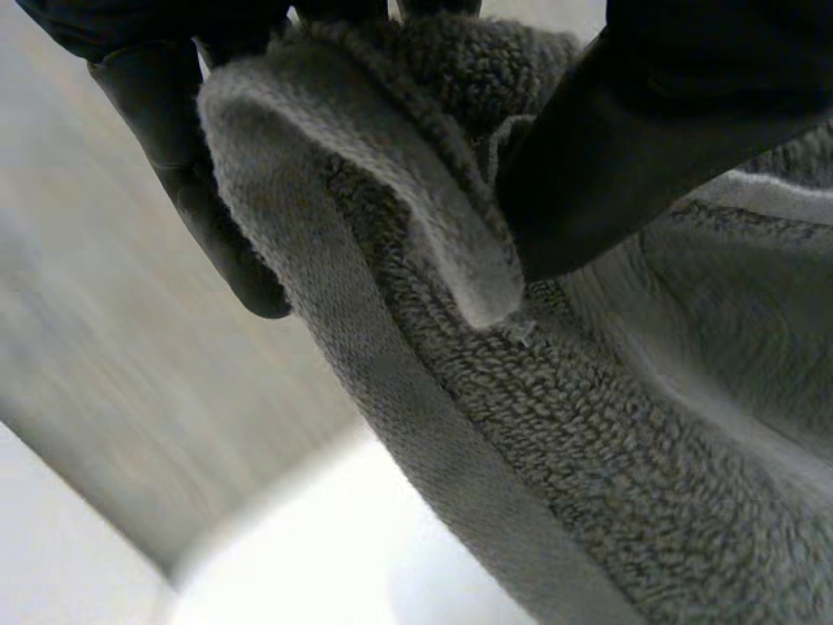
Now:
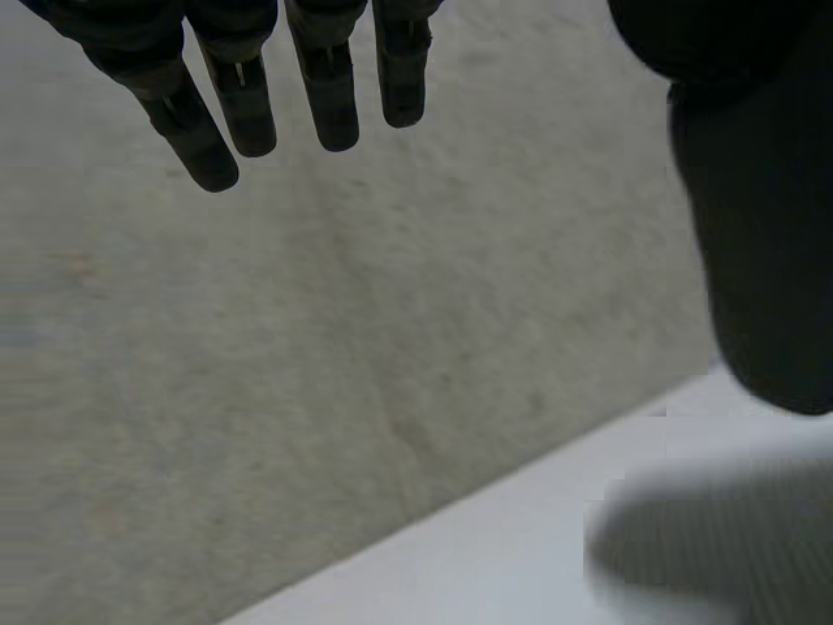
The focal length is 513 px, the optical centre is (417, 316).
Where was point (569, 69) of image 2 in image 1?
out of view
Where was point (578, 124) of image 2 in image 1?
out of view
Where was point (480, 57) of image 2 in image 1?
out of view
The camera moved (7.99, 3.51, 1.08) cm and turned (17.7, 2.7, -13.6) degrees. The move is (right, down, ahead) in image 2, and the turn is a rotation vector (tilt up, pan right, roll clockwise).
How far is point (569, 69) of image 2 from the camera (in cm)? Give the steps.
Match in image 1: out of view, so can't triangulate
Depth by eye ≈ 73.5 cm
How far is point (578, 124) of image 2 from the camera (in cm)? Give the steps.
Match in image 1: out of view, so can't triangulate
Depth by eye ≈ 73.5 cm
